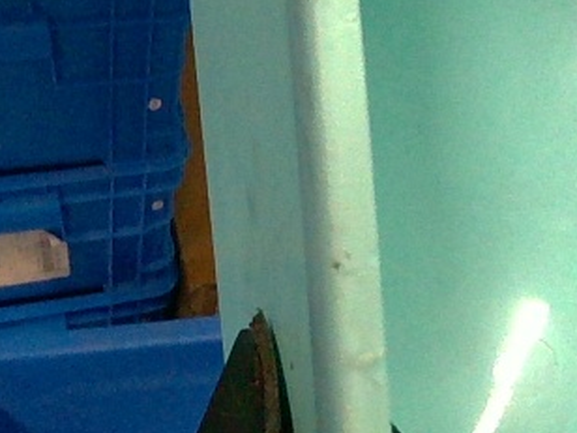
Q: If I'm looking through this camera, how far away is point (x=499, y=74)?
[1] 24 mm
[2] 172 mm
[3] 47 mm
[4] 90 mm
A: [2]
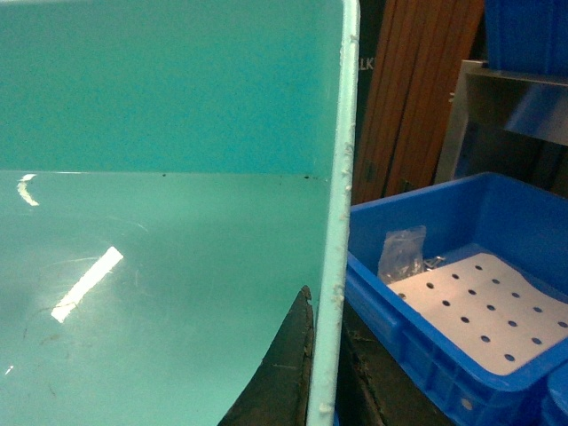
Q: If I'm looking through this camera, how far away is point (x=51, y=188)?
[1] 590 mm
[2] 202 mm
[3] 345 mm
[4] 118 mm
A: [2]
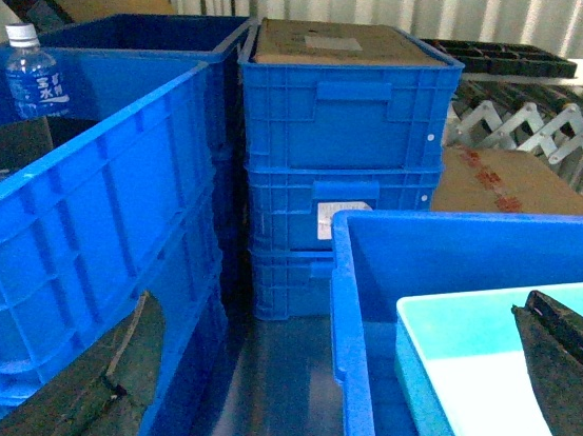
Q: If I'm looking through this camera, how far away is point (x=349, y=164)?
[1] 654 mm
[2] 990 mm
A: [1]
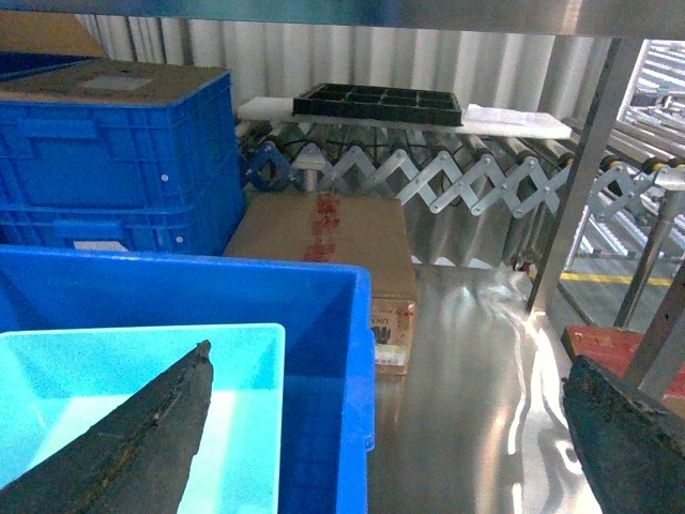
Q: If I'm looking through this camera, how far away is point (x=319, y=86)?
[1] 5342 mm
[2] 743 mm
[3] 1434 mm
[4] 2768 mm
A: [3]
